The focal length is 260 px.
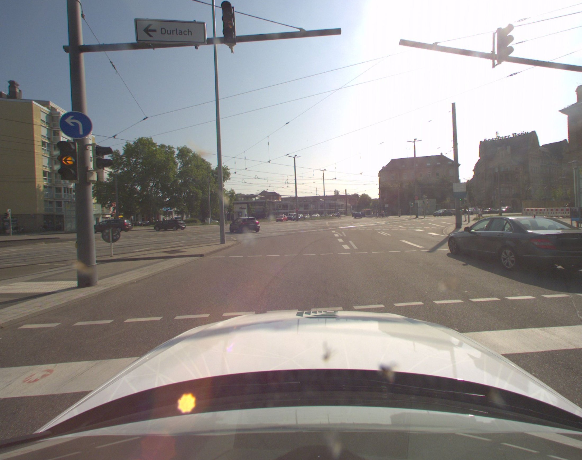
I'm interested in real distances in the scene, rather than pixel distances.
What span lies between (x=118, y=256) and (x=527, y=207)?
3723cm

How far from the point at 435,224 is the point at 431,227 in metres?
4.73

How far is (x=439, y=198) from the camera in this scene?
238 feet

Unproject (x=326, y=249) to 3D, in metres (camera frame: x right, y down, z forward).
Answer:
(1.66, 0.84, 11.47)

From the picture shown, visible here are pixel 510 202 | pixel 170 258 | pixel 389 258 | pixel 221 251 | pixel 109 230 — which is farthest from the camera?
pixel 510 202

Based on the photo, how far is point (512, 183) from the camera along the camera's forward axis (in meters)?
70.4

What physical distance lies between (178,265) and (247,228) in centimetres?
1478

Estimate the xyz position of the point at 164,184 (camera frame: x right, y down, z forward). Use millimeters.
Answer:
(-27589, -10093, 58847)

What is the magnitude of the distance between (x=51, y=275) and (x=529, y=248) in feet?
41.4

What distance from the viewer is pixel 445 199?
72.8m

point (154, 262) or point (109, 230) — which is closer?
point (154, 262)

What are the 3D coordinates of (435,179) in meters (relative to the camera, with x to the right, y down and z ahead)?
(43.01, -14.82, 71.49)

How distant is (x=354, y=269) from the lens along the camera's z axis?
692 centimetres

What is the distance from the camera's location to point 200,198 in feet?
229

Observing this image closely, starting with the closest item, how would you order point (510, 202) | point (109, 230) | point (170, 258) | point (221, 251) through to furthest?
point (170, 258), point (221, 251), point (109, 230), point (510, 202)

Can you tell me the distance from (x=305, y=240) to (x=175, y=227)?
82.3 feet

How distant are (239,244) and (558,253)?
1235 centimetres

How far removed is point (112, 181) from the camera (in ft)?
187

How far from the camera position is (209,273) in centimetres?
712

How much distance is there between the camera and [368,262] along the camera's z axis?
7936 millimetres

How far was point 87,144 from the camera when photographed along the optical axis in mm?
6167

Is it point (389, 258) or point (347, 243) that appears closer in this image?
point (389, 258)

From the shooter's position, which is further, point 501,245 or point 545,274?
point 501,245
